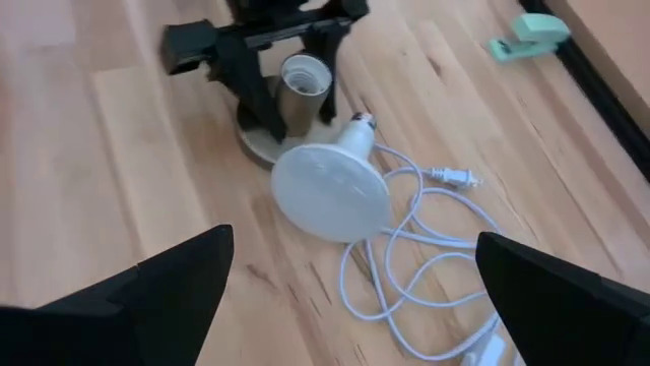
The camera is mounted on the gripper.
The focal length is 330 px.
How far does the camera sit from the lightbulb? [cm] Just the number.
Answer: 24.3
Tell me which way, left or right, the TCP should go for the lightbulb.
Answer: left
